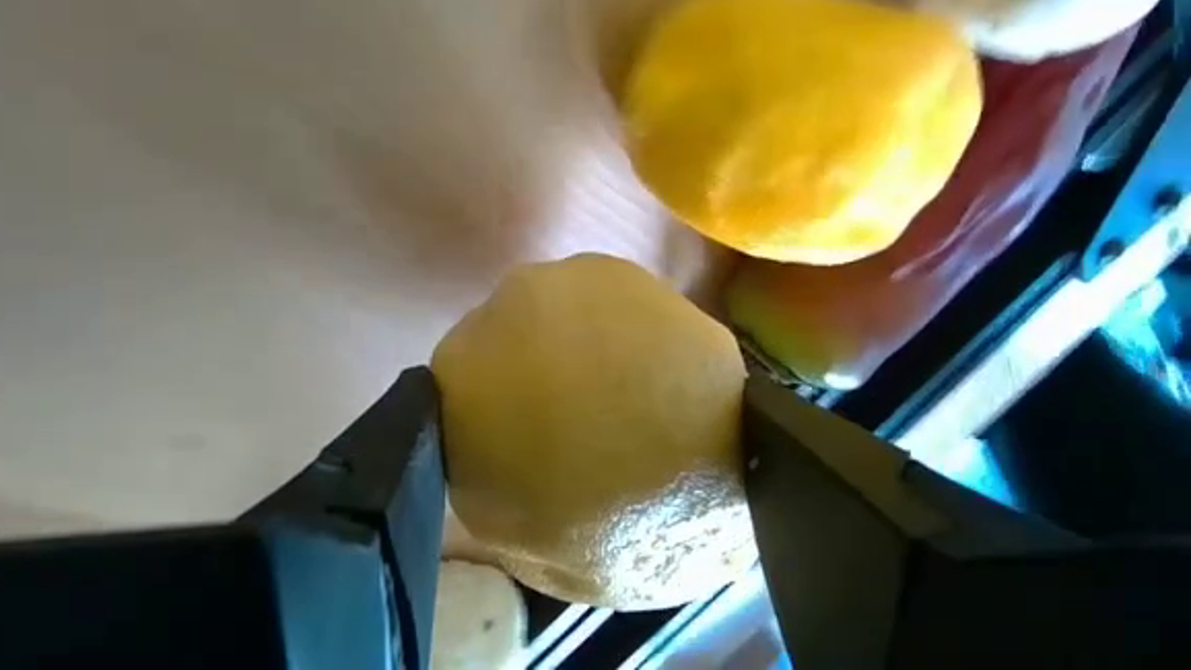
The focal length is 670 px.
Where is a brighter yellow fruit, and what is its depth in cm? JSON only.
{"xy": [802, 114], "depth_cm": 10.2}
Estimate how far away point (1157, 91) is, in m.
0.17
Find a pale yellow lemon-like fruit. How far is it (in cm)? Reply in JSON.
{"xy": [582, 423], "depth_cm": 9.0}
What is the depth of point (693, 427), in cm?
9.2
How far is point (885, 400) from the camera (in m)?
0.21
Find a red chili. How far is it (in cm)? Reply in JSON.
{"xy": [1027, 155], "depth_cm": 14.7}
